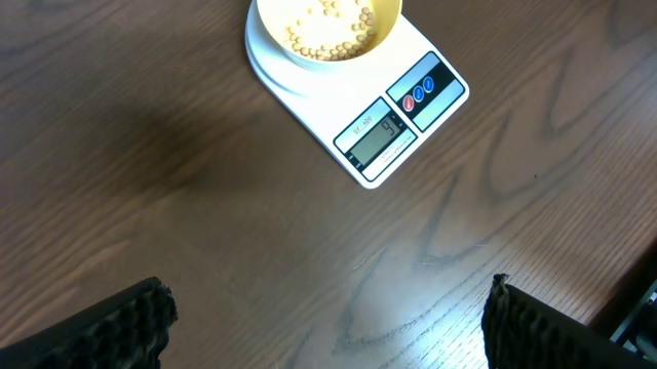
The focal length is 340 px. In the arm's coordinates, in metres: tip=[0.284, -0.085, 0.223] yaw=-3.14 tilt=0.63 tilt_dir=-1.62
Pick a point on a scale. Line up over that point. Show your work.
Scale: pixel (390, 123)
Where the gripper would land: (320, 260)
Gap right in the image: about 0.067 m
Gap up in the image: about 0.134 m
Image right, in the arm's axes = (cos(yaw), sin(yaw)) = (cos(-3.14), sin(-3.14)) = (-1.000, -0.002)
Image up, in the arm's axes = (-sin(yaw), cos(yaw)) = (0.002, -1.000)
Move = gap right * image right + gap up * image up = 0.067 * (-1.000, -0.002) + 0.134 * (0.002, -1.000) = (-0.067, -0.134) m
Target = tip + move = (0.284, -0.085) + (-0.067, -0.134) = (0.217, -0.219) m
Distance to move = sqrt((-0.067)^2 + (-0.134)^2) = 0.150 m
Lined up before the move (within 0.02 m)? 0.150 >= 0.02, so no
